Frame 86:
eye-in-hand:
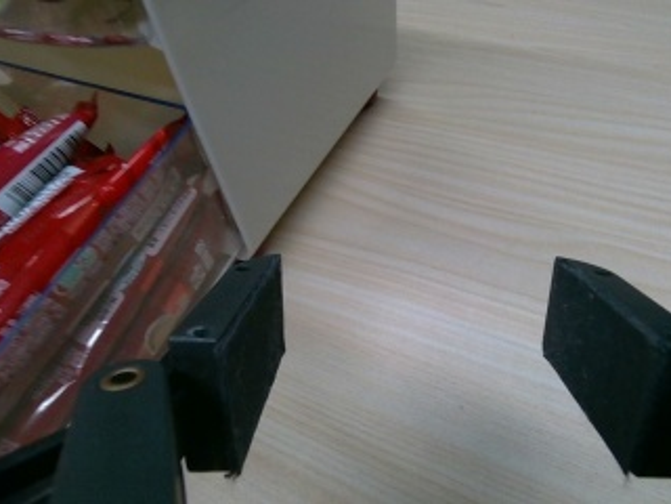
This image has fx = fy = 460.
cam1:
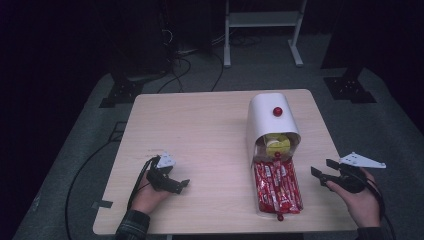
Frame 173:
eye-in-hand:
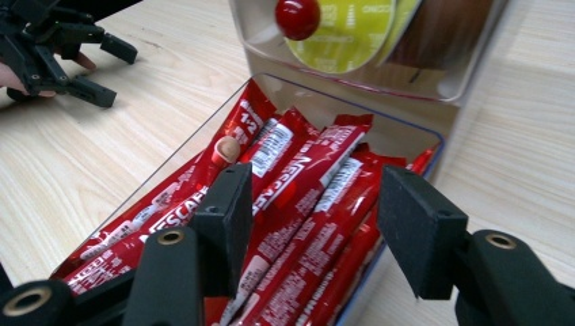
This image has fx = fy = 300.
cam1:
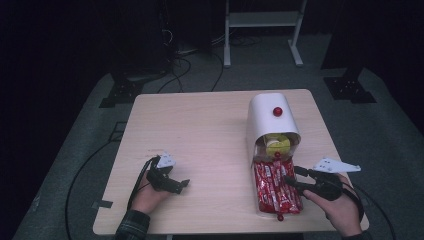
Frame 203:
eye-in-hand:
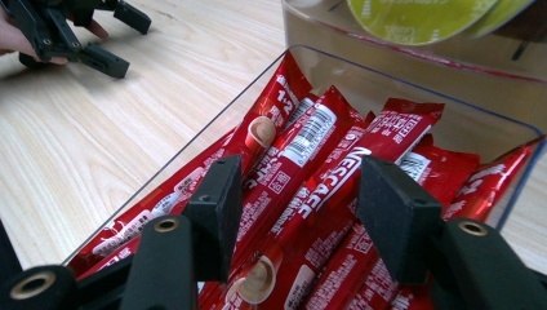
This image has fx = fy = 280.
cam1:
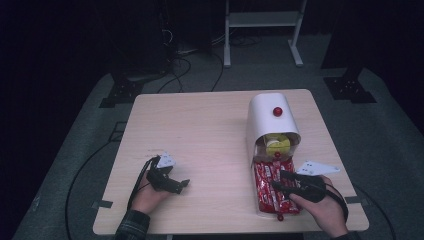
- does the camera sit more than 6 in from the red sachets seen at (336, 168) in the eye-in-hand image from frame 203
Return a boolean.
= False
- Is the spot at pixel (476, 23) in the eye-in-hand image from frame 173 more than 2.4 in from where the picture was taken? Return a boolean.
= True
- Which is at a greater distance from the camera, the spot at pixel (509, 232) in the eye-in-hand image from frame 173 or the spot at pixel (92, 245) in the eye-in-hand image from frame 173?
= spot at pixel (509, 232) in the eye-in-hand image from frame 173
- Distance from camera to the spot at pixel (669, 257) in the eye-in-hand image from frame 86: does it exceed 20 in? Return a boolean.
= False
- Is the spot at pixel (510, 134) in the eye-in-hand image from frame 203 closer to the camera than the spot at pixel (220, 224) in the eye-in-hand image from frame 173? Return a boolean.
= False
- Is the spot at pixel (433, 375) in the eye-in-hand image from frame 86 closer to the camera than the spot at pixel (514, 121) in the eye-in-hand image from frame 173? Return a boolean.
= True
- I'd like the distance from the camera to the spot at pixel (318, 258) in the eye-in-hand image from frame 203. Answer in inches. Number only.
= 4.1
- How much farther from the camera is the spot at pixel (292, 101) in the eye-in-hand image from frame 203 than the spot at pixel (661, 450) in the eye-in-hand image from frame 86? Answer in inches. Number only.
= 3.2
